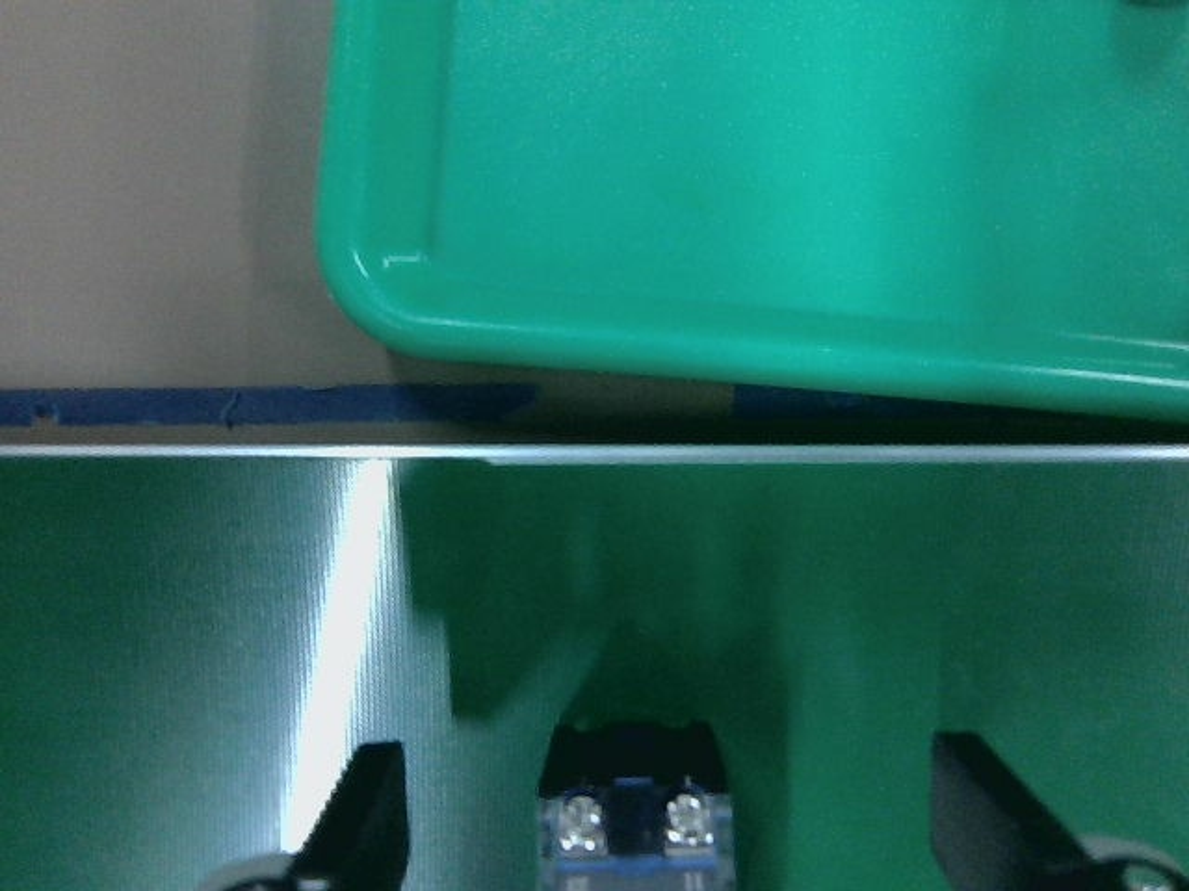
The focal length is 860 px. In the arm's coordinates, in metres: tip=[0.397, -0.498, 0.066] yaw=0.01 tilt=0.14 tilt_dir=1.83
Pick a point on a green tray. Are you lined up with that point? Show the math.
Green tray: at (894, 195)
Spot straight below the gripper: (661, 756)
Gap right in the picture ≈ 0.064 m
Gap up in the picture ≈ 0.121 m
Picture right, in the arm's axes = (cos(yaw), sin(yaw)) = (cos(0.01), sin(0.01)) = (1.000, 0.010)
Picture up, in the arm's axes = (-sin(yaw), cos(yaw)) = (-0.010, 1.000)
Move = gap right * picture right + gap up * picture up = 0.064 * (1.000, 0.010) + 0.121 * (-0.010, 1.000) = (0.063, 0.122) m
Target = tip + move = (0.397, -0.498) + (0.063, 0.122) = (0.460, -0.376) m
Length of the move = sqrt(0.063^2 + 0.122^2) = 0.137 m
Lined up (within 0.02 m)? 0.137 >= 0.02, so no
